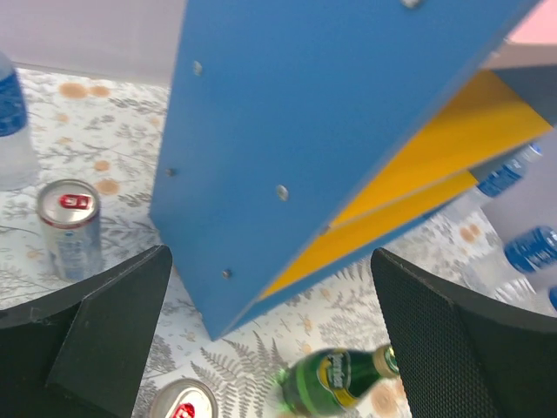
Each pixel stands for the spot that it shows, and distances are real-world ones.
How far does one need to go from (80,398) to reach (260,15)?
0.20 meters

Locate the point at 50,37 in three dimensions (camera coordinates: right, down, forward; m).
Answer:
(-0.361, -0.285, 0.551)

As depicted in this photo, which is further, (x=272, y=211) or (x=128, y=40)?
(x=128, y=40)

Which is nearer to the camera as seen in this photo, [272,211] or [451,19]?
[451,19]

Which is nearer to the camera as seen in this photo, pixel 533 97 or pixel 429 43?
pixel 429 43

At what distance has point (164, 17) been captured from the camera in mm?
574

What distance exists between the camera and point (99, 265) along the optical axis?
0.40 m

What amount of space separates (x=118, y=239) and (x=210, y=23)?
310 mm

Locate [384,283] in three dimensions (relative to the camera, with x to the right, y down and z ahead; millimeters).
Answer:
(43, 27, 131)

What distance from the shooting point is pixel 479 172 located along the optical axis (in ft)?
1.94

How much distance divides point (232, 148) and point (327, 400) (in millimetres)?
263

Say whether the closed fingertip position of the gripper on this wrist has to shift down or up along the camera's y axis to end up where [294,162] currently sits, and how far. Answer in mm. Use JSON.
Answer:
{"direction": "up", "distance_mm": 49}

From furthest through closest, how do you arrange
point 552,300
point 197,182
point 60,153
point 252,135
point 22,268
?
point 552,300, point 60,153, point 22,268, point 197,182, point 252,135

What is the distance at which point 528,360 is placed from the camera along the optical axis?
0.06m

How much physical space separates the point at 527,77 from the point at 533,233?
0.25m

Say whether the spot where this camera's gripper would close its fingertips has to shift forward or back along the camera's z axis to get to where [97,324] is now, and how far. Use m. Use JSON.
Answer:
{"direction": "back", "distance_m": 0.060}

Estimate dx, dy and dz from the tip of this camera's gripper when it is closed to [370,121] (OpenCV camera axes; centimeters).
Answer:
(4.9, -6.1, 1.4)

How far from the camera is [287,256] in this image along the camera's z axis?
0.801 ft

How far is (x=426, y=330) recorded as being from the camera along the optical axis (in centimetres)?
9.6

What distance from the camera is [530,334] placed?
0.187 ft

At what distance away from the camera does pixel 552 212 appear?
72.6cm

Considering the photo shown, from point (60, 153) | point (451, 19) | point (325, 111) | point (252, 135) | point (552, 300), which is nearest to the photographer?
point (451, 19)

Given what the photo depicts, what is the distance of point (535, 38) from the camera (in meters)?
0.14

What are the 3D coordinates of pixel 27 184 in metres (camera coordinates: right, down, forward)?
(-0.320, -0.037, 0.443)

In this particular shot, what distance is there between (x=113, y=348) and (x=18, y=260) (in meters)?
0.38

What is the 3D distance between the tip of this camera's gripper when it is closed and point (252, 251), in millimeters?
134

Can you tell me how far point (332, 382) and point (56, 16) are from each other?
649 millimetres
